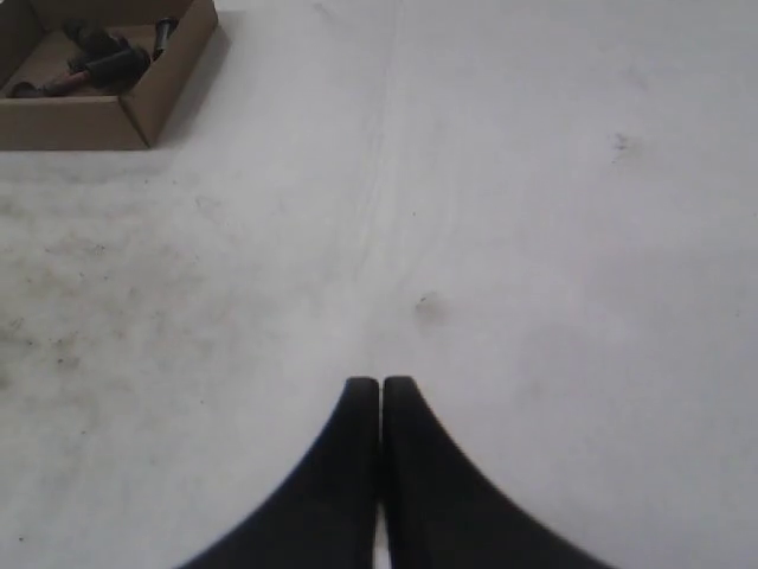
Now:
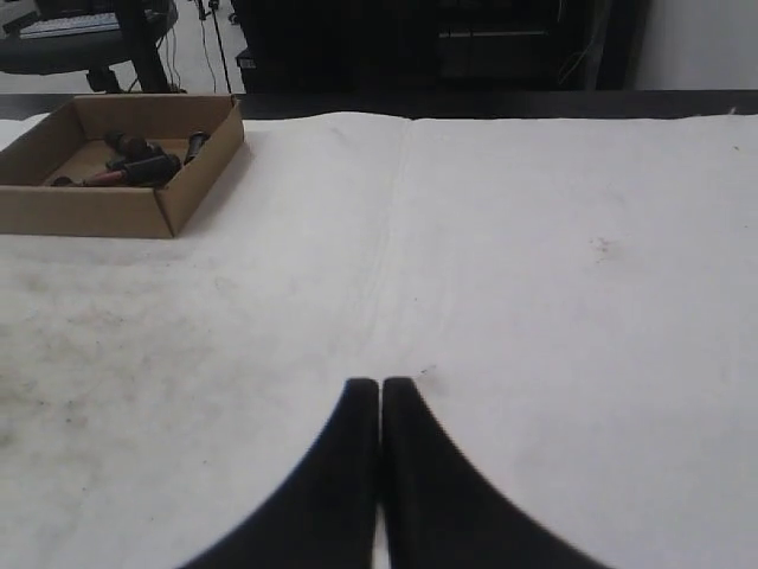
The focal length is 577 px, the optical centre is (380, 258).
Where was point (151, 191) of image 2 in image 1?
[115, 99]
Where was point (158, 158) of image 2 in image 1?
[122, 53]
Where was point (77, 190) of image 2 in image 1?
[36, 102]
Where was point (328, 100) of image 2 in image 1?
out of view
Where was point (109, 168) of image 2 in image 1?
[71, 69]
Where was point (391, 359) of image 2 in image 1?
[389, 286]
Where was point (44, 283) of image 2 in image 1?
[18, 208]
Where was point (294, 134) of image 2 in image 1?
[273, 13]
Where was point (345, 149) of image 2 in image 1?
[332, 31]
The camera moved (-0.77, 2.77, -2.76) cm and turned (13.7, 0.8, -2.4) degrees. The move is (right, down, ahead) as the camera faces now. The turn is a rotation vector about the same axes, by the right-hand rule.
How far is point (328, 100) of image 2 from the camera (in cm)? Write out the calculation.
Same point in image 1: out of view, so can't triangulate
Depth ≈ 55.4 cm
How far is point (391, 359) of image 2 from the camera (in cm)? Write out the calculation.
Same point in image 1: (389, 286)
Lens distortion: small
With the camera's turn undone = (389, 286) rotated by (-13.7, -0.8, 2.4) degrees = (377, 429)
Parallax in y = 429 − 359 = 70 px
Pixels from centre = 429 − 258 = 171 px
Depth = (focal length × move down − pixels from centre × move ahead) ÷ parallax = (577 × 2.77 − 171 × (-2.76)) ÷ 70 = (1598.29 − (-471.96)) ÷ 70 = 2070.25 ÷ 70 = 29.6 cm
